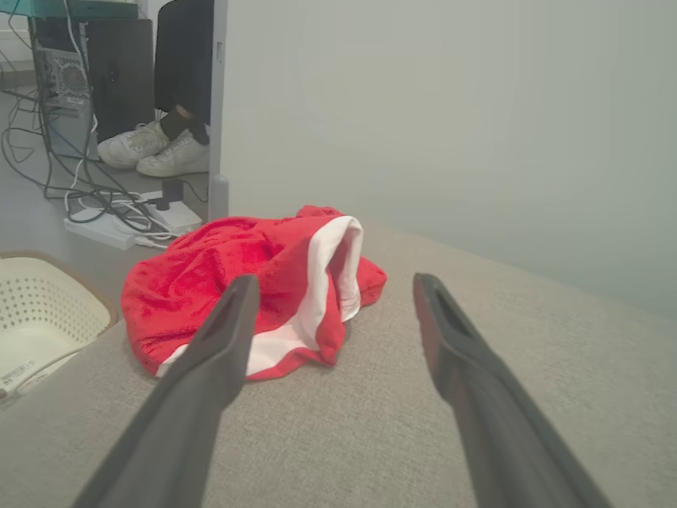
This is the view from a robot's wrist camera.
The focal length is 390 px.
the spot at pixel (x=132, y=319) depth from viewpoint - 23.8 cm
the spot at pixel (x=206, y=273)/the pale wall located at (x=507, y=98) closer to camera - the spot at pixel (x=206, y=273)
